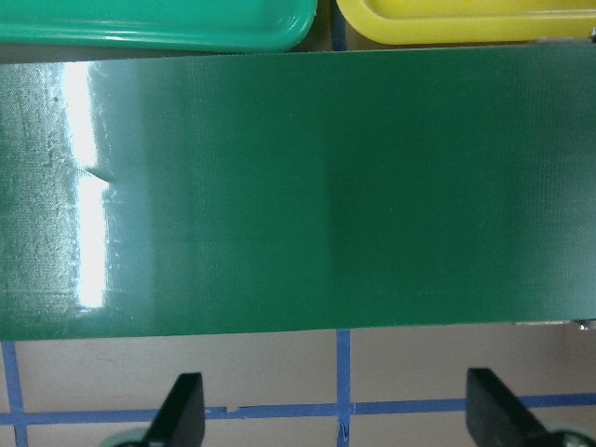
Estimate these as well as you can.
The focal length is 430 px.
**how far should the hand go to the side and up or down to be in front of the yellow tray near (394, 22)
In mm, please. Return JSON. Count right and up as positive.**
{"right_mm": 44, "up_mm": 166}

**how far forward must the claw go to be level with the yellow tray near (394, 22)
In mm, please. Return JSON.**
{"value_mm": 117}

